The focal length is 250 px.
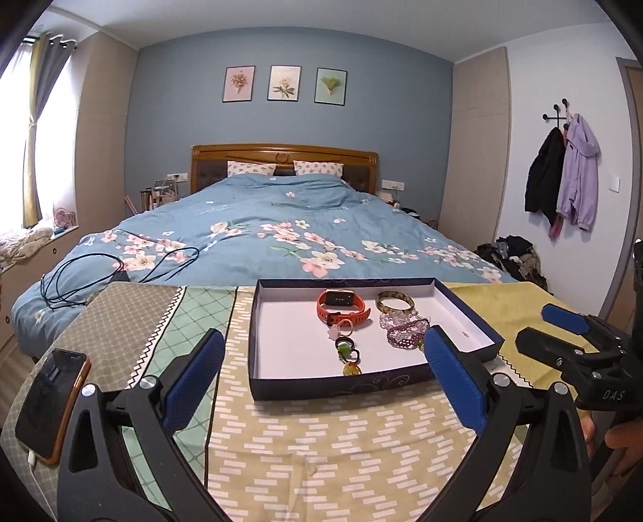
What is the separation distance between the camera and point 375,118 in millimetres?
2172

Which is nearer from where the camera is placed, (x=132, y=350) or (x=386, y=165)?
(x=132, y=350)

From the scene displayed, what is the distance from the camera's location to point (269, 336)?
0.28 m

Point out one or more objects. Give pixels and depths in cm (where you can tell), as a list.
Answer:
- white floor (281, 341): 27.5 cm
- phone (52, 402)
- orange watch (341, 307)
- gold bangle (395, 302)

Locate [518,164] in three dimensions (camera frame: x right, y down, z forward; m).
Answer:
(1.569, -0.761, 1.423)

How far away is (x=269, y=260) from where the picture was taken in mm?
601

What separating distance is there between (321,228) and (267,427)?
0.91 meters

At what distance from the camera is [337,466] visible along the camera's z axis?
5.46 inches

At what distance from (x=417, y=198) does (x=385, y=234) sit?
1705 mm

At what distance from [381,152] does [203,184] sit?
1795 mm

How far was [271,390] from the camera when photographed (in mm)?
189

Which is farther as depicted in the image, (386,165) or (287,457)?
(386,165)

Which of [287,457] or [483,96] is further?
[483,96]

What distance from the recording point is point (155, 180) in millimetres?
2100

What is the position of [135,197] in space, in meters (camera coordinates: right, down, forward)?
(-2.110, -0.689, 2.121)

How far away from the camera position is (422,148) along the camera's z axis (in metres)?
2.33

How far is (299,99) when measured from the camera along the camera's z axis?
202.2cm

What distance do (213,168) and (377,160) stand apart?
5.258 ft
